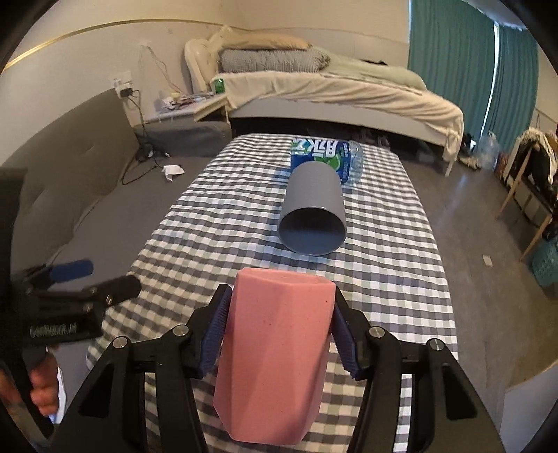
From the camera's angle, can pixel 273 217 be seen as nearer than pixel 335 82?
Yes

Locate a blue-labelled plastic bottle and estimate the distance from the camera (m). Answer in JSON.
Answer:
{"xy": [328, 157], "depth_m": 0.290}

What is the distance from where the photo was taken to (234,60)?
1.280 m

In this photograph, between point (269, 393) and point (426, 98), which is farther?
point (426, 98)

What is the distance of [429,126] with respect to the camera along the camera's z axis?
1134mm

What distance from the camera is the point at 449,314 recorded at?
0.564 feet

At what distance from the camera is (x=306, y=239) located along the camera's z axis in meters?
0.245

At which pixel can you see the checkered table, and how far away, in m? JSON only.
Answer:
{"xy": [216, 230], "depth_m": 0.270}

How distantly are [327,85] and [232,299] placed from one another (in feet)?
5.076

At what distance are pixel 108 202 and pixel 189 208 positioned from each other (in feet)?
2.241

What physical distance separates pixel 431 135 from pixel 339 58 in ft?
3.772

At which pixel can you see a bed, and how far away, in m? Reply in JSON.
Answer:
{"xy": [331, 94], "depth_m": 1.217}

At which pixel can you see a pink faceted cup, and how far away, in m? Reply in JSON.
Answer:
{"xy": [276, 355], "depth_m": 0.082}

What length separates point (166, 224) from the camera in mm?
278

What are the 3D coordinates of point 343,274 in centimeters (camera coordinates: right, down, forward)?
(6.9, 4.3, 22.0)

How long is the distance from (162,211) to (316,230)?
1.854 ft

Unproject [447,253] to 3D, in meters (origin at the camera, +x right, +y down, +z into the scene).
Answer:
(0.851, 0.099, 0.835)

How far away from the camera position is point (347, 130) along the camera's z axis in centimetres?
166.4

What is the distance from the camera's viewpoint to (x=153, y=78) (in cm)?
92.7

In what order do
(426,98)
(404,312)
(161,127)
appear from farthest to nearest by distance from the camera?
(426,98) > (161,127) > (404,312)

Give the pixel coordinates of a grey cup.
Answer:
(314, 213)

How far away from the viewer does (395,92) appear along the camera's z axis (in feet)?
3.500
